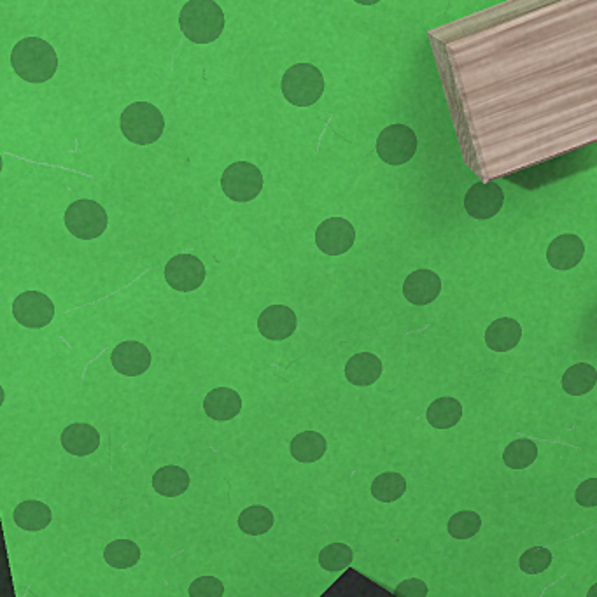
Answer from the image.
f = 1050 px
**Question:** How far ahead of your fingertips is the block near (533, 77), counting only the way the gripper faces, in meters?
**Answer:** Along where the gripper points, the separation between its tips and the block near (533, 77) is 0.188 m.

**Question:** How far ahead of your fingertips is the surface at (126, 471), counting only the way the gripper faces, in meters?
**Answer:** Along where the gripper points, the separation between its tips and the surface at (126, 471) is 0.196 m.

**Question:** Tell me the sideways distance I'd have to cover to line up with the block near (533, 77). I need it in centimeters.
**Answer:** Centering the tool tip on the block near (533, 77) calls for a sideways translation of 5.1 cm right.

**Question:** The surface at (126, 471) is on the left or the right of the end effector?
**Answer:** Horizontally, the surface at (126, 471) is offset from the gripper to the left.

